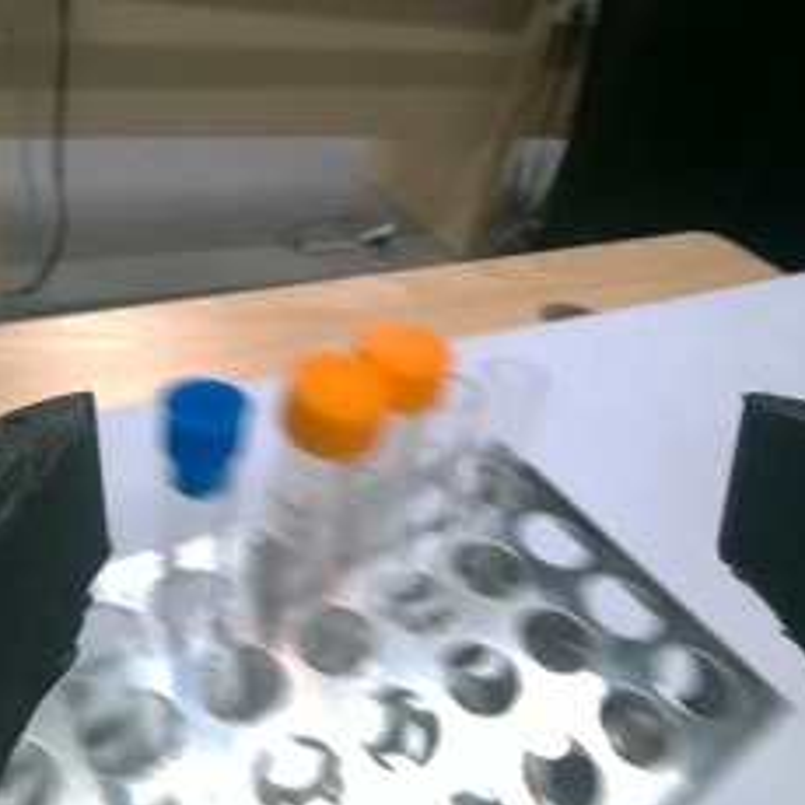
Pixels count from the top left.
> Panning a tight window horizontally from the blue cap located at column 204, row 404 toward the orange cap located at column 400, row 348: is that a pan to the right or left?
right
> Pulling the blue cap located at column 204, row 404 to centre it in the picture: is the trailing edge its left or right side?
left
